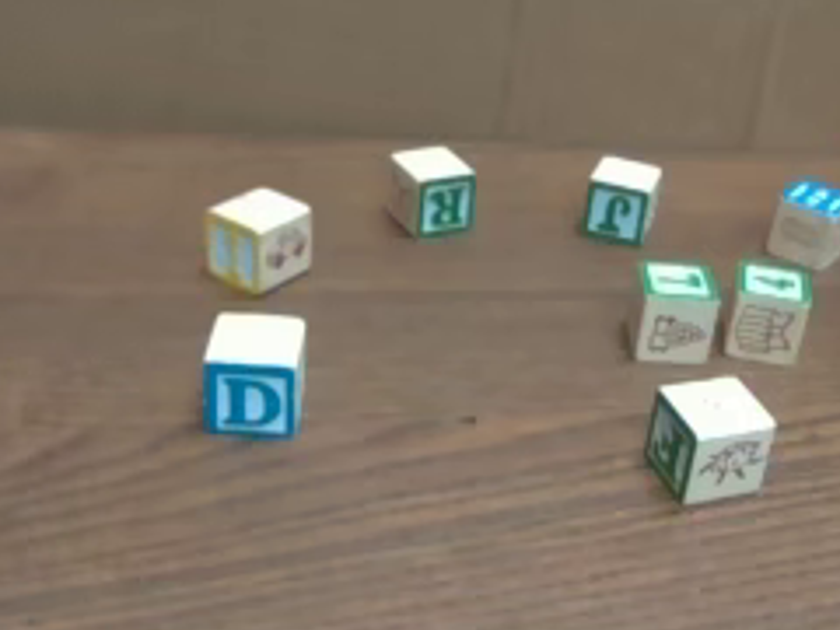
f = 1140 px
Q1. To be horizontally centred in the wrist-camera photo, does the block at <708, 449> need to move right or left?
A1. left

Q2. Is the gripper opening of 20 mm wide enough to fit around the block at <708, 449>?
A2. nope

